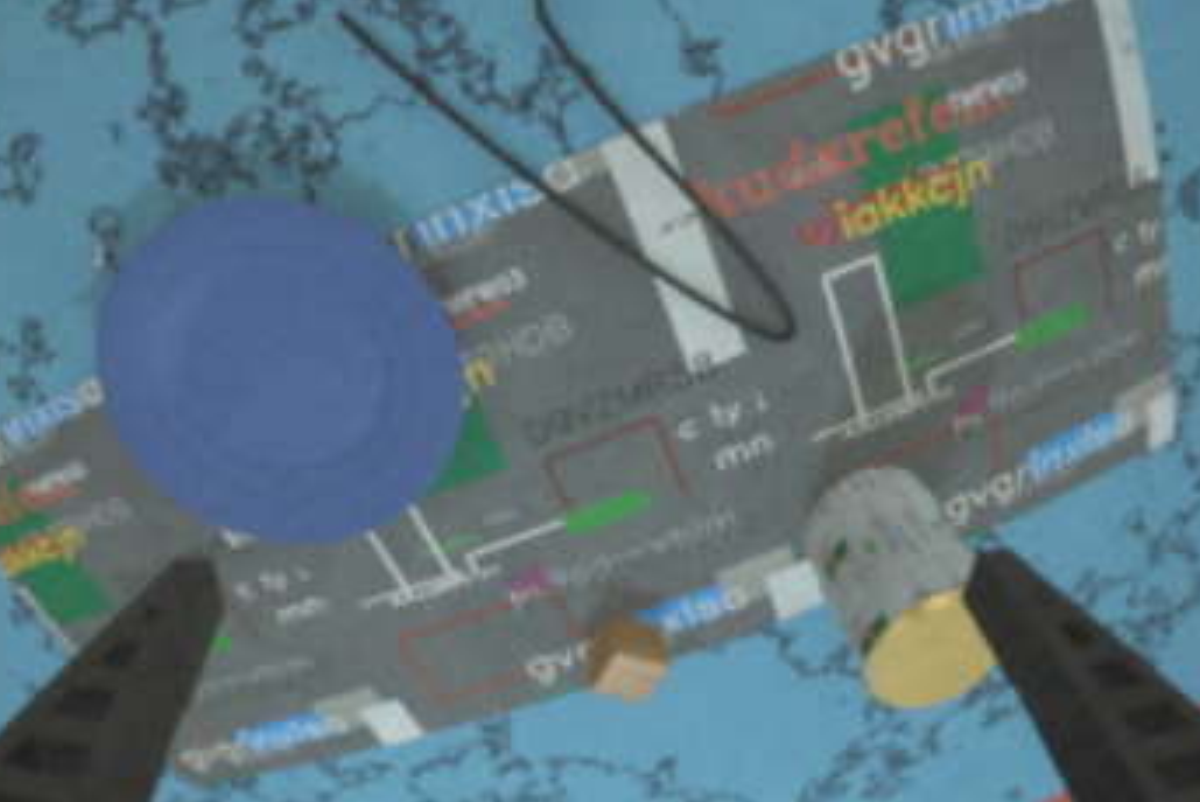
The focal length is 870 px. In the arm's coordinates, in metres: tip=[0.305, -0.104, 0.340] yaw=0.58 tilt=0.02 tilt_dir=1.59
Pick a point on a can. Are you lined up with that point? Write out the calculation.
Can: pixel (897, 586)
Where the gripper would land: (534, 151)
Offset right in the image ≈ 0.159 m
Offset up in the image ≈ -0.163 m
Image right, in the arm's axes = (cos(yaw), sin(yaw)) = (cos(0.58), sin(0.58)) = (0.836, 0.548)
Image up, in the arm's axes = (-sin(yaw), cos(yaw)) = (-0.548, 0.836)
Move = offset right · image right + offset up · image up = 0.159 · (0.836, 0.548) + (-0.163) · (-0.548, 0.836) = (0.222, -0.049) m
Goal = tip + move = (0.305, -0.104) + (0.222, -0.049) = (0.527, -0.153) m
Length of the move = √(0.222² + (-0.049)²) = 0.227 m
Lined up (within 0.02 m)? 0.227 ≥ 0.02, so no
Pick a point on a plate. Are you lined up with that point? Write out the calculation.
Plate: pixel (278, 369)
Where the gripper would land: (534, 151)
Offset right in the image ≈ -0.118 m
Offset up in the image ≈ -0.100 m
Image right, in the arm's axes = (cos(yaw), sin(yaw)) = (cos(0.58), sin(0.58)) = (0.836, 0.548)
Image up, in the arm's axes = (-sin(yaw), cos(yaw)) = (-0.548, 0.836)
Move = offset right · image right + offset up · image up = -0.118 · (0.836, 0.548) + (-0.100) · (-0.548, 0.836) = (-0.044, -0.148) m
Goal = tip + move = (0.305, -0.104) + (-0.044, -0.148) = (0.261, -0.252) m
Length of the move = √((-0.044)² + (-0.148)²) = 0.154 m
Lined up (within 0.02 m)? 0.154 ≥ 0.02, so no
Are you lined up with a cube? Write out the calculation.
Cube: pixel (627, 660)
Where the gripper would land: (534, 151)
Offset right in the image ≈ 0.052 m
Offset up in the image ≈ -0.254 m
Image right, in the arm's axes = (cos(yaw), sin(yaw)) = (cos(0.58), sin(0.58)) = (0.836, 0.548)
Image up, in the arm's axes = (-sin(yaw), cos(yaw)) = (-0.548, 0.836)
Move = offset right · image right + offset up · image up = 0.052 · (0.836, 0.548) + (-0.254) · (-0.548, 0.836) = (0.183, -0.184) m
Goal = tip + move = (0.305, -0.104) + (0.183, -0.184) = (0.488, -0.288) m
Length of the move = √(0.183² + (-0.184)²) = 0.260 m
Lined up (within 0.02 m)? 0.260 ≥ 0.02, so no
